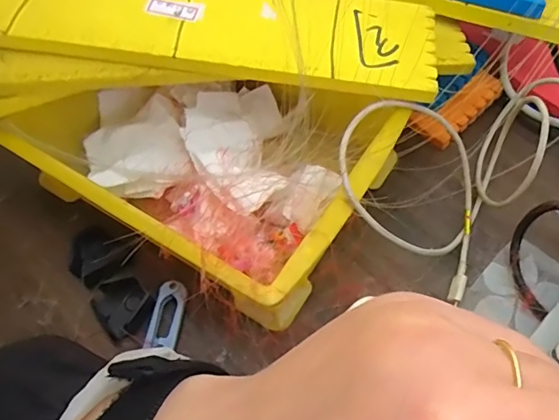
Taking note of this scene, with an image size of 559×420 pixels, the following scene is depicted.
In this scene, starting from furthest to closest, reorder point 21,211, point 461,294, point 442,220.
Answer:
point 21,211, point 442,220, point 461,294

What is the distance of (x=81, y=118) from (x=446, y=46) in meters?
0.28

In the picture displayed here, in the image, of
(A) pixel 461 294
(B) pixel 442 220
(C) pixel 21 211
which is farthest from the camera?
(C) pixel 21 211

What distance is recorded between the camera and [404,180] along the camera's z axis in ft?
1.25

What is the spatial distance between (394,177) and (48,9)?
10.50 inches

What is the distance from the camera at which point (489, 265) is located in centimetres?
33.8

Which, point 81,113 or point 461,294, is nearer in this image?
point 461,294

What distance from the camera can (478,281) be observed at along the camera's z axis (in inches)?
13.06

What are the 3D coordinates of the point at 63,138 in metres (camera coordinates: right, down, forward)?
(-0.164, -0.056, 0.399)

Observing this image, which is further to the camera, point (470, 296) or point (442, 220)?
point (442, 220)

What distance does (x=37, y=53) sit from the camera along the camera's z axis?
0.32 m

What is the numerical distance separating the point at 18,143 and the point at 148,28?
0.12 meters

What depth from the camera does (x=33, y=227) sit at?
0.39 meters

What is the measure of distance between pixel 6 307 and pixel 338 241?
236 millimetres

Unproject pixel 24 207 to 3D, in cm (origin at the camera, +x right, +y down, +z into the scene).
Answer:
(-19.8, -0.2, 41.0)

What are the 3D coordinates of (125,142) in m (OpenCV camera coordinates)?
(-0.111, -0.050, 0.373)

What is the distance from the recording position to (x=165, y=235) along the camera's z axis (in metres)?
0.29

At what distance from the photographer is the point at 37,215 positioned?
0.40 metres

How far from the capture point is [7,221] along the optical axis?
0.40 metres

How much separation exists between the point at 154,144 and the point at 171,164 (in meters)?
0.02

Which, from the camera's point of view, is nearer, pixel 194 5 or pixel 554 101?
pixel 194 5

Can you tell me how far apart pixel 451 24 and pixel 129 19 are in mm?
231

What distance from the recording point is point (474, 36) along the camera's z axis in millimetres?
411
